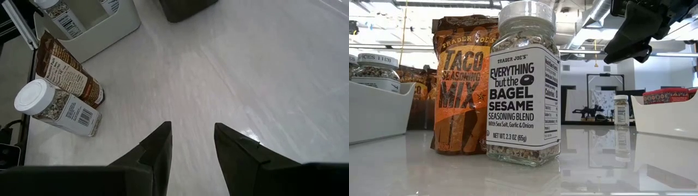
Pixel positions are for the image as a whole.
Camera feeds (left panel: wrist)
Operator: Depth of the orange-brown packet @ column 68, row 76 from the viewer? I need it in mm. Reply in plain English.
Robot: The orange-brown packet @ column 68, row 76 sits about 256mm away.
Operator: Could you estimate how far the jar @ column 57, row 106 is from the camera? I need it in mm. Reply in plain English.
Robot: 220mm.
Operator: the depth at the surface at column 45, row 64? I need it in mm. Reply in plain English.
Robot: Close to 225mm.
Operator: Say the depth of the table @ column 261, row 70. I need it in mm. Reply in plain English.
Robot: The table @ column 261, row 70 sits about 268mm away.
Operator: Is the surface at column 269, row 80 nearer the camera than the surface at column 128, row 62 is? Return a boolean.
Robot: true
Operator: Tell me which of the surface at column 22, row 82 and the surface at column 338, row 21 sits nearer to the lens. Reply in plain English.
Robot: The surface at column 338, row 21 is closer.
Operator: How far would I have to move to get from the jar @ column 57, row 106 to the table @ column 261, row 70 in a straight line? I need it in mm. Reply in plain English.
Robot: My estimate is 288mm.
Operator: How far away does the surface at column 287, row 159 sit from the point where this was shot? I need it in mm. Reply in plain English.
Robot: Around 63mm.
